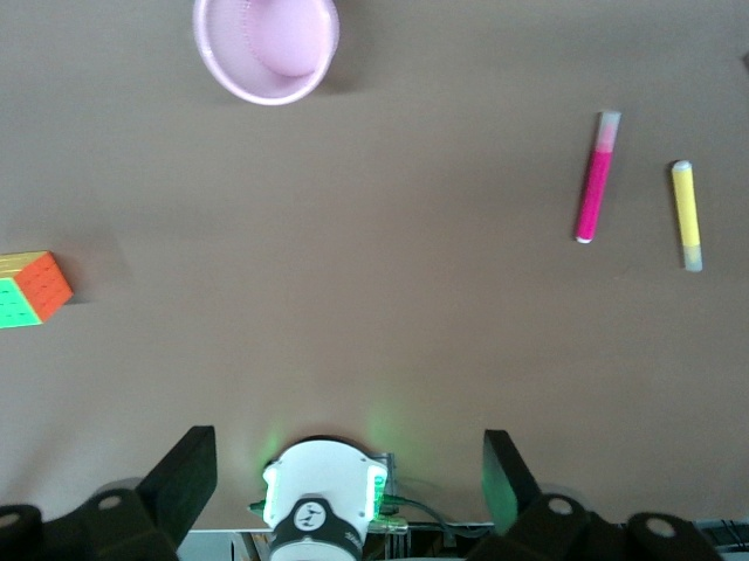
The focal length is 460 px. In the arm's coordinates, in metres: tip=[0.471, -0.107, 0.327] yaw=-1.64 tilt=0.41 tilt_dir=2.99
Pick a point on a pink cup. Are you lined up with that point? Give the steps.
Pink cup: pixel (266, 47)
Where the gripper would land: (377, 189)
Offset right in the image ~ -0.091 m
Offset up in the image ~ 0.130 m
Image right, in the arm's axes = (cos(yaw), sin(yaw)) = (cos(-1.64), sin(-1.64)) = (-0.069, -0.998)
Image up, in the arm's axes = (-sin(yaw), cos(yaw)) = (0.998, -0.069)
Move = offset right * image right + offset up * image up = -0.091 * (-0.069, -0.998) + 0.130 * (0.998, -0.069) = (0.136, 0.082) m
Goal = tip + move = (0.471, -0.107) + (0.136, 0.082) = (0.607, -0.025) m
Length of the move = sqrt(0.136**2 + 0.082**2) = 0.159 m
Lined up (within 0.02 m)? 0.159 >= 0.02, so no
